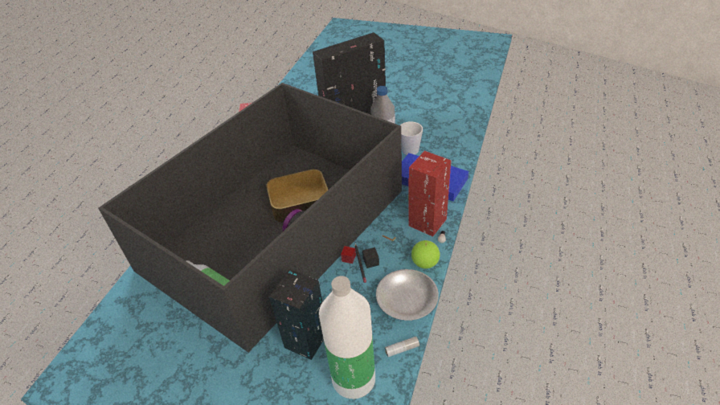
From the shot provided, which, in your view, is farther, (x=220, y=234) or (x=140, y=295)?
(x=220, y=234)

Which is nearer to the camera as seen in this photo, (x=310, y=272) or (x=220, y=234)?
(x=310, y=272)

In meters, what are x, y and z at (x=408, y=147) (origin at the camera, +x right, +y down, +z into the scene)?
(0.142, -0.161, 1.541)

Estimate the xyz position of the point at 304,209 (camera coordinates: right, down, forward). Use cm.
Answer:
(-14.6, 1.8, 138.0)

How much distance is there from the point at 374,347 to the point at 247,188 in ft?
2.053

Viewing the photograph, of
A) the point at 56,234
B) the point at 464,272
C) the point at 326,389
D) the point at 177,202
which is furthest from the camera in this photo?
the point at 56,234

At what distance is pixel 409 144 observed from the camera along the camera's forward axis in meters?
1.530

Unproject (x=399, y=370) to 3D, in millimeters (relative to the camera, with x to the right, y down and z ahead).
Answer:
(81, 342, 1071)

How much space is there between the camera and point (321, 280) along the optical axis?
125.0 centimetres

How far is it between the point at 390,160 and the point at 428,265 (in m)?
0.286

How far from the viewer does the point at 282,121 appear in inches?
60.76

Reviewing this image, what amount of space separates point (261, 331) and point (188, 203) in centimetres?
42.4

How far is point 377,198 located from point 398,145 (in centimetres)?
14.6

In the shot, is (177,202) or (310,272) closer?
(310,272)

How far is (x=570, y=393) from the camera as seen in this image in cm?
175.6

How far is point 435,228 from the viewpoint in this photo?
1.322 meters

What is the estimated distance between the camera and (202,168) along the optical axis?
1.351 m

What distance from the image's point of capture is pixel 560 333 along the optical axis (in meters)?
1.920

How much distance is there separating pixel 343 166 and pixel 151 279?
0.605 metres

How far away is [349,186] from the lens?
1204 mm

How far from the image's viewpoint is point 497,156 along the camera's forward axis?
2662 mm

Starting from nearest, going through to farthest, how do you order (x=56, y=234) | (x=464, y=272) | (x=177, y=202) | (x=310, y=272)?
(x=310, y=272), (x=177, y=202), (x=464, y=272), (x=56, y=234)

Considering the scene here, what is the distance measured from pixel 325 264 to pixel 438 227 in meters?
0.305
